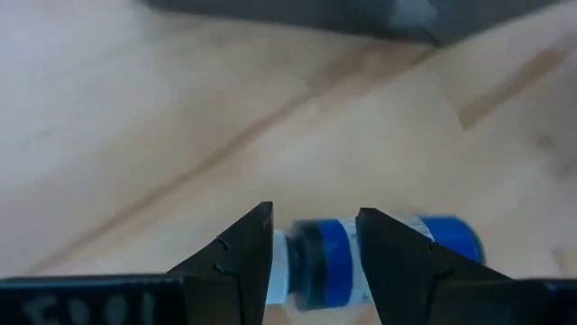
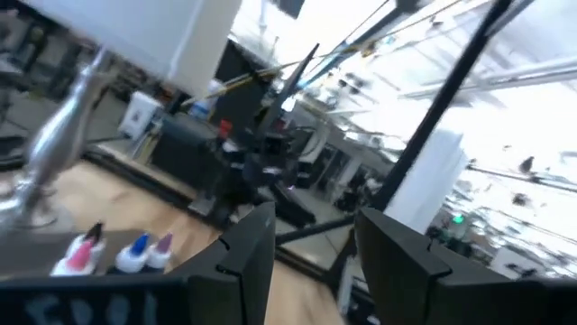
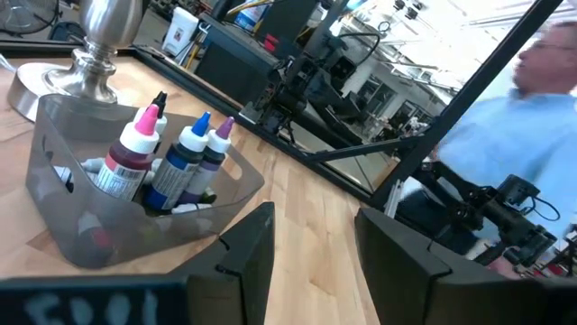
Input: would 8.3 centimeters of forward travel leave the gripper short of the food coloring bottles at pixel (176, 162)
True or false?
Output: True
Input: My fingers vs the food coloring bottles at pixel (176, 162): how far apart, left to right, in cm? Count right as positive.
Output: -11.2
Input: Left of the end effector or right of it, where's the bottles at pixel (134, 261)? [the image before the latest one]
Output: left
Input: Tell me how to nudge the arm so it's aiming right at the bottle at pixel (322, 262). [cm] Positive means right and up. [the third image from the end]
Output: [0.1, -1.5]
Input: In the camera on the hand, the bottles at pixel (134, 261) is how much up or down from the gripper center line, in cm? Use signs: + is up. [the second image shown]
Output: -17.9
